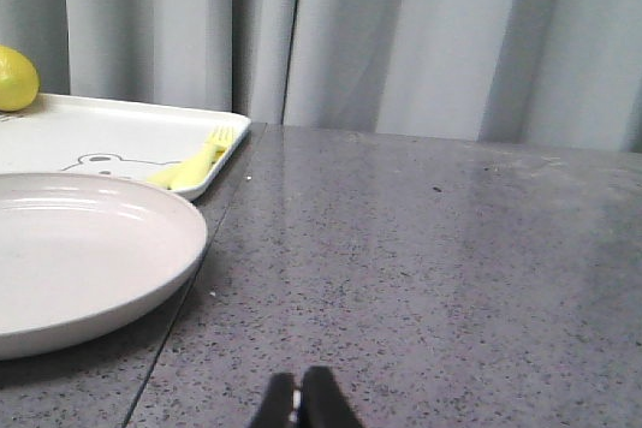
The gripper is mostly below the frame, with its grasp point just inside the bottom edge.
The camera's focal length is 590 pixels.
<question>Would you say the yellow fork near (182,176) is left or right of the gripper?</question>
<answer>Left.</answer>
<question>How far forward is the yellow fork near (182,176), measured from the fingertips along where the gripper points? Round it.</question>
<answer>Approx. 36 centimeters.</answer>
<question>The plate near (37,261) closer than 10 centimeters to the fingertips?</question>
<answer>No.</answer>
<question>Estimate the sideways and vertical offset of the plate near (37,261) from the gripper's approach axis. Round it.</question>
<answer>15 centimeters left / 5 centimeters down.</answer>
